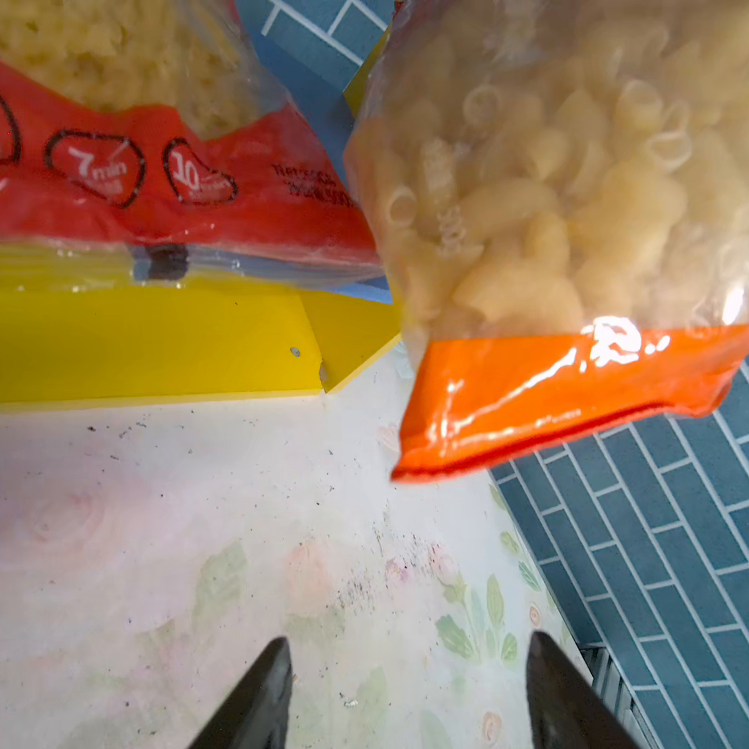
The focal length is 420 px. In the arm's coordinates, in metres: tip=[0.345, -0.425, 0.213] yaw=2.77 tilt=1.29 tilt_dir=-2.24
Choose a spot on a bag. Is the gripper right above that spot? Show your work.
Bag: at (616, 167)
Spot straight below the gripper: (102, 727)
Gap right in the image: about -0.020 m, ignoring height (the point only appears right of the landing spot because of the viewpoint)
Gap up in the image: about 0.065 m
Image right, in the arm's axes = (cos(yaw), sin(yaw)) = (cos(2.77), sin(2.77)) = (-0.932, 0.363)
Image up, in the arm's axes = (-sin(yaw), cos(yaw)) = (-0.363, -0.932)
Move = gap right * image right + gap up * image up = -0.020 * (-0.932, 0.363) + 0.065 * (-0.363, -0.932) = (-0.005, -0.068) m
Goal = tip + move = (0.345, -0.425) + (-0.005, -0.068) = (0.340, -0.493) m
Distance to move = sqrt((-0.005)^2 + (-0.068)^2) = 0.068 m
Lined up (within 0.02 m)? 0.068 >= 0.02, so no
